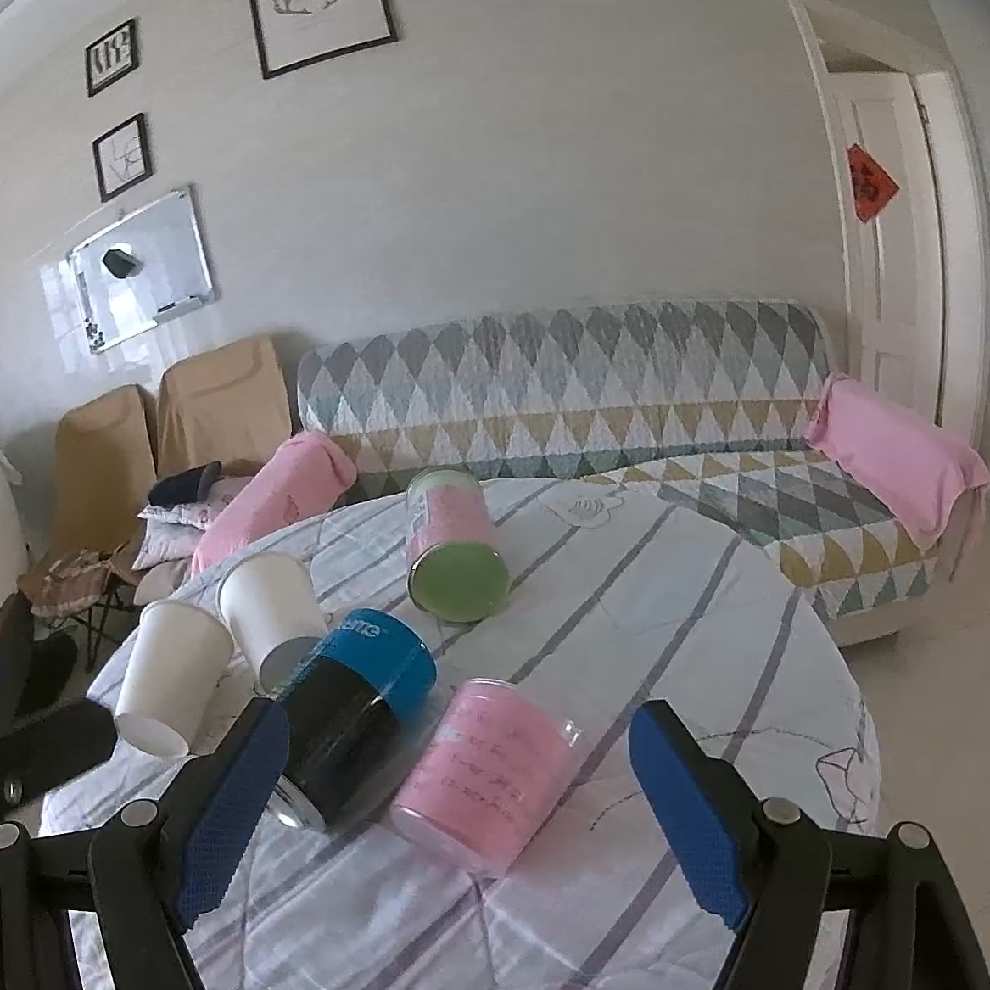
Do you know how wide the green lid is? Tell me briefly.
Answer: Approximately 65 mm.
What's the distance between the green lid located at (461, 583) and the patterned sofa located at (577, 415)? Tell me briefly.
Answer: Around 1089 mm.
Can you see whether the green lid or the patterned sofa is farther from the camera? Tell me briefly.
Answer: The patterned sofa, it's more distant.
